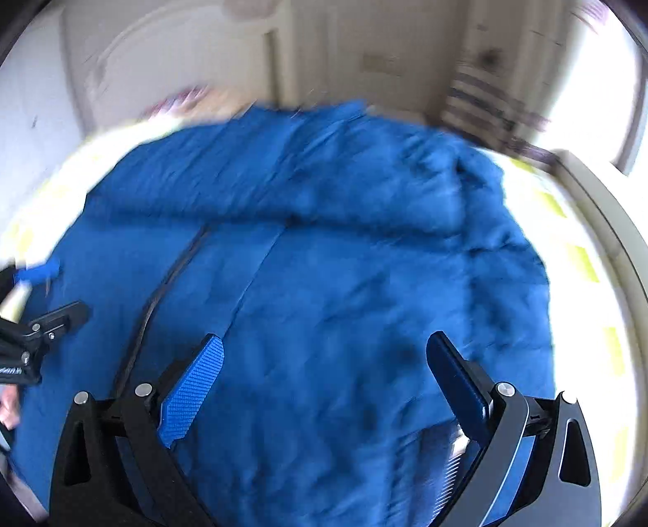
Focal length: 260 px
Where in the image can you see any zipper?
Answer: column 158, row 295
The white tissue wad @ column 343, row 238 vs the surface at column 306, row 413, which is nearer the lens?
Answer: can't see any white tissue wad
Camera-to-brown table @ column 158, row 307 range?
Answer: can't see any brown table
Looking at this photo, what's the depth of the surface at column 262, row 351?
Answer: 12.6 centimetres
